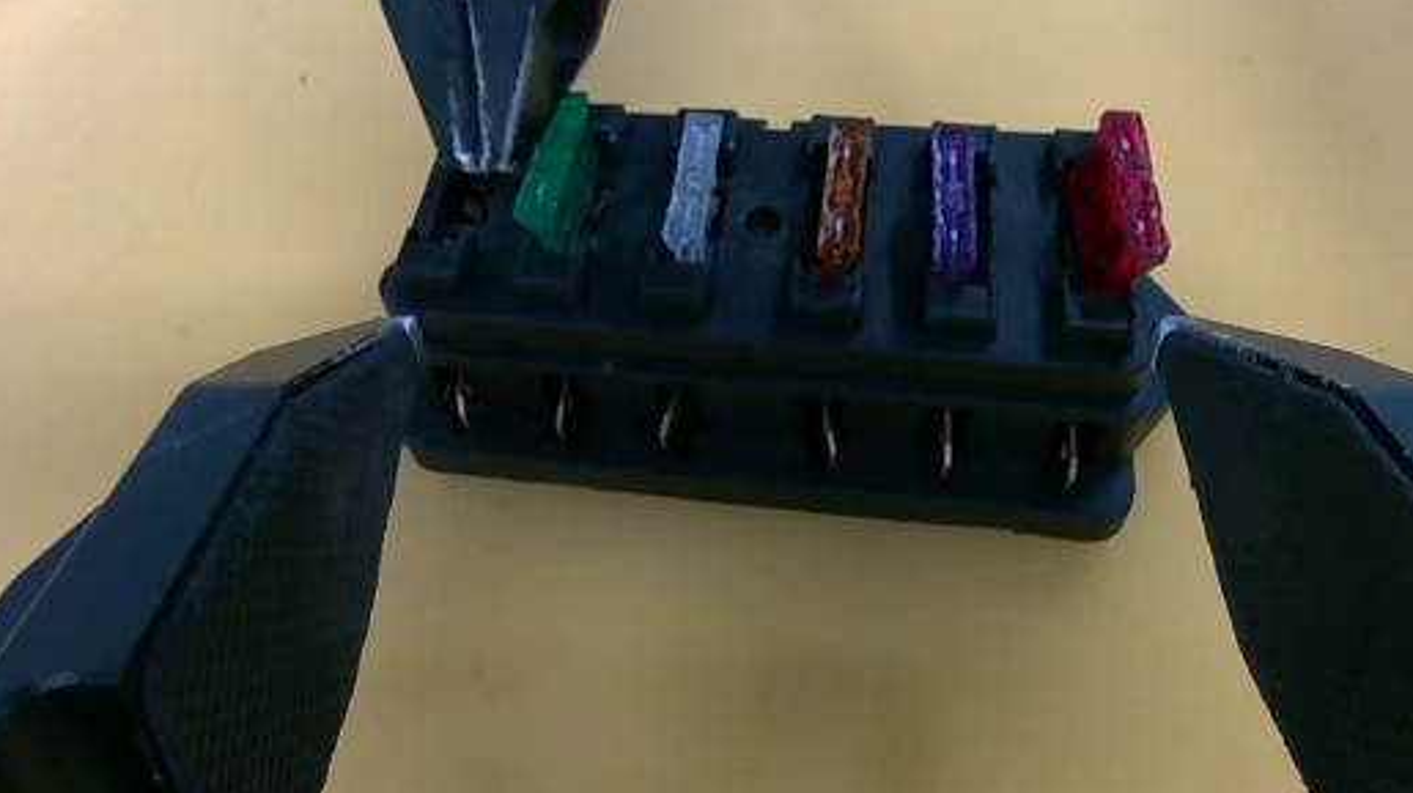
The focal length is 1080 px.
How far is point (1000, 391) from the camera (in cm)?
12.2
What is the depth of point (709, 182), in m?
0.130
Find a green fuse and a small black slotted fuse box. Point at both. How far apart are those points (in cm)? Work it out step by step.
Green fuse: pixel (552, 207), depth ~ 12.5 cm
Small black slotted fuse box: pixel (857, 316), depth ~ 12.2 cm
Gap across the image ~ 3.7 cm
Depth gap = 12.5 - 12.2 = 0.3 cm
Straight-line distance = sqrt(gap across the image**2 + depth gap**2) = sqrt(3.7**2 + 0.3**2) = 3.7 cm
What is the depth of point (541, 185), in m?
0.126
